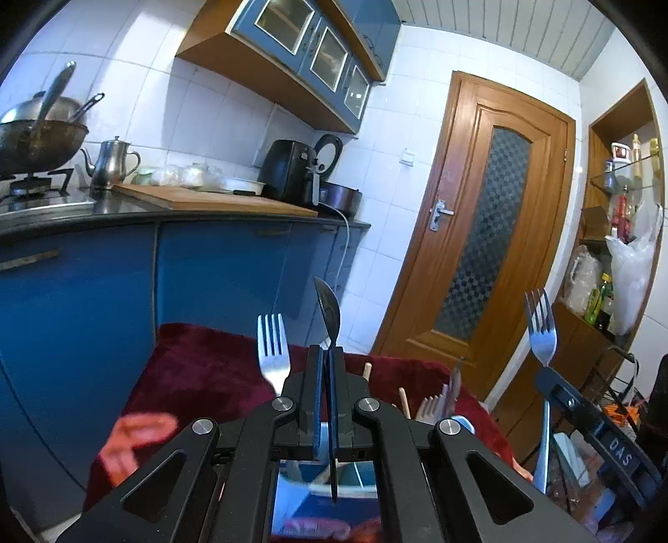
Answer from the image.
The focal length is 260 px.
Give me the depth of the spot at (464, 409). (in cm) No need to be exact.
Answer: 38
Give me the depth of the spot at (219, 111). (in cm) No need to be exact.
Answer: 84
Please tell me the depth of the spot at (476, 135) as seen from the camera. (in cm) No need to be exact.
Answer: 109
